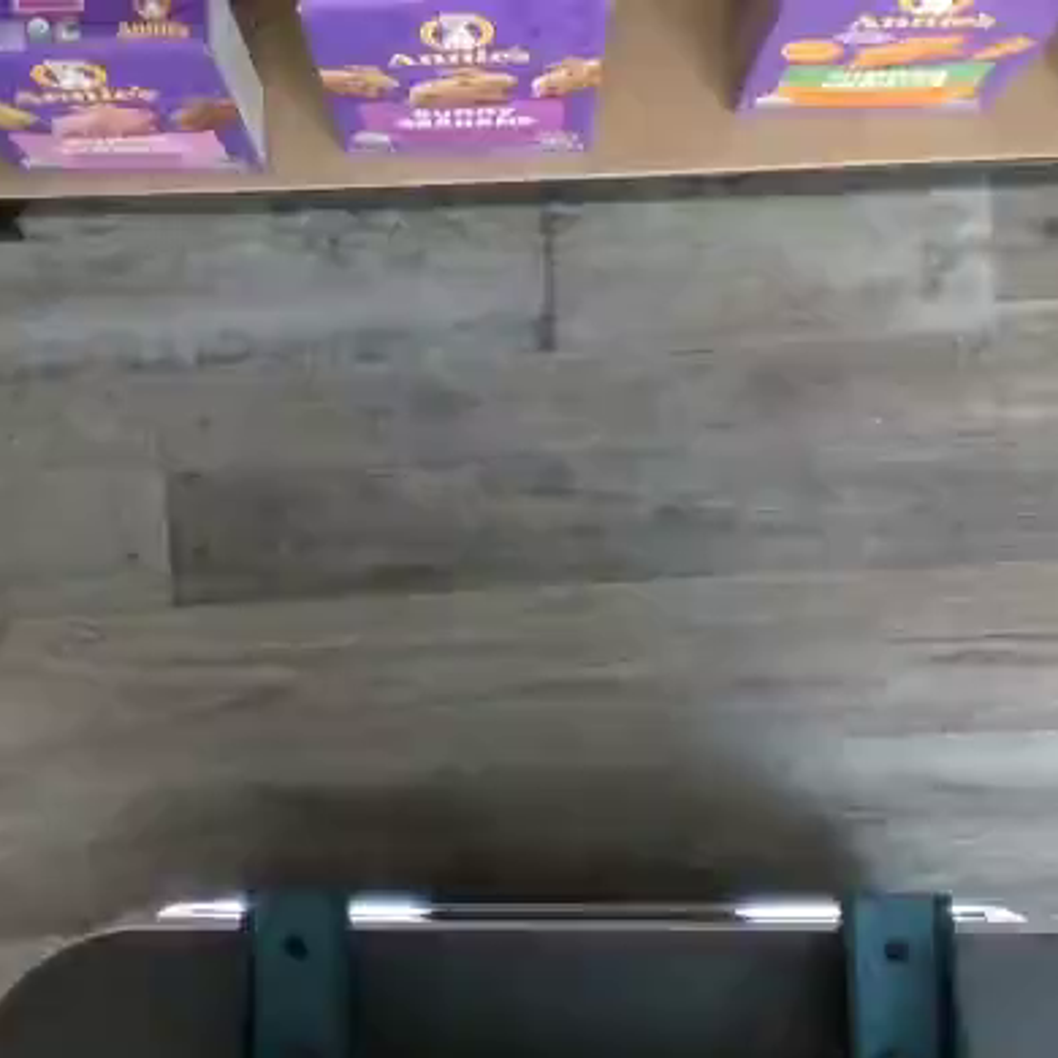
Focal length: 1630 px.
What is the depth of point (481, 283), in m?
0.991
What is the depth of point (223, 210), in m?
0.995
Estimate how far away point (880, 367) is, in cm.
98.5
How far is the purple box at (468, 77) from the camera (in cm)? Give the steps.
Real size ≈ 13.7 cm
Edges: (321, 77), (600, 77)
Size in the image = 600 - 321 = 279 px
Distance = focal length · real size / size in the image = 1630 · 13.7 / 279 = 80.0 cm
